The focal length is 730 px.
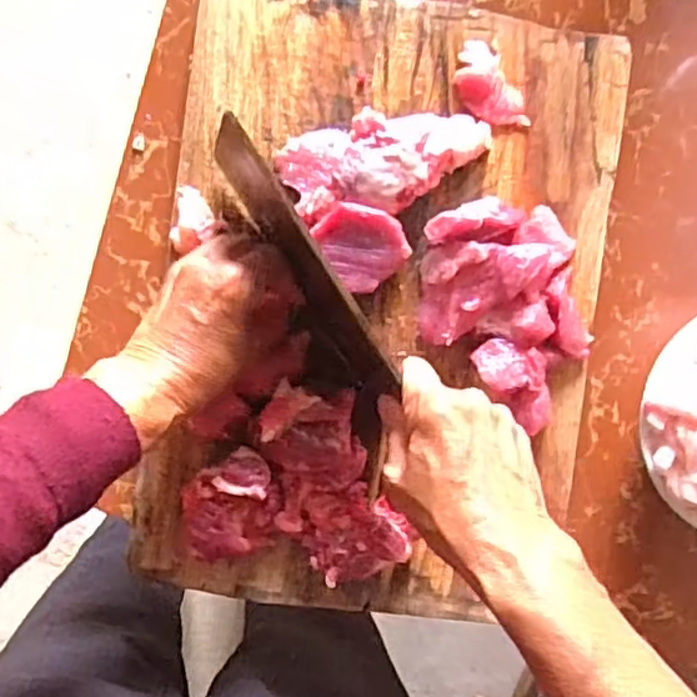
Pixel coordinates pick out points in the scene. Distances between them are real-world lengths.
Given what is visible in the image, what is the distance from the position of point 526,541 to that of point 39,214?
0.967 m

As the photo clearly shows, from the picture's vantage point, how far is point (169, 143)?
0.468 metres

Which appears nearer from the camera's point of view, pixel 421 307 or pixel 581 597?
pixel 581 597

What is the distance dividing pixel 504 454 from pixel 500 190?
19.2 cm

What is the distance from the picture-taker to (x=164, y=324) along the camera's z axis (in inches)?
14.97

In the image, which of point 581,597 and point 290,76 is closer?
point 581,597

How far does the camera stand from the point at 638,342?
0.500 metres

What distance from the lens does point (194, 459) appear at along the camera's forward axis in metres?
0.461

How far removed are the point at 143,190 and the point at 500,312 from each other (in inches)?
9.36

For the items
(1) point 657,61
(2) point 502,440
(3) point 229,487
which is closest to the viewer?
(2) point 502,440

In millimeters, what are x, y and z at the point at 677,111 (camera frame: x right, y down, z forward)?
(223, -160, 497)

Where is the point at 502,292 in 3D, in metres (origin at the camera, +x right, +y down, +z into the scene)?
(0.093, -0.034, 0.445)

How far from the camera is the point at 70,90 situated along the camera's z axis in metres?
1.063

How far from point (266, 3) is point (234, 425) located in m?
0.259

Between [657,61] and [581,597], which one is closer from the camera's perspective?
[581,597]

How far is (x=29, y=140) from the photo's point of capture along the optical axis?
106.0 centimetres

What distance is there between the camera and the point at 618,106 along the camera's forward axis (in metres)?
0.472

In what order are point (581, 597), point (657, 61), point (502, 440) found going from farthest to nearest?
1. point (657, 61)
2. point (502, 440)
3. point (581, 597)

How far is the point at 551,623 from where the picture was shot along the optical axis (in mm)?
307

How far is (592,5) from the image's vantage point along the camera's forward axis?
48.7 centimetres

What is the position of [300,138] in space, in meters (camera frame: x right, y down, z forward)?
(-0.030, -0.130, 0.453)

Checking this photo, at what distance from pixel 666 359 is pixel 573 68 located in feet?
0.635

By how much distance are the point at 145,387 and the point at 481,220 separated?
213 millimetres
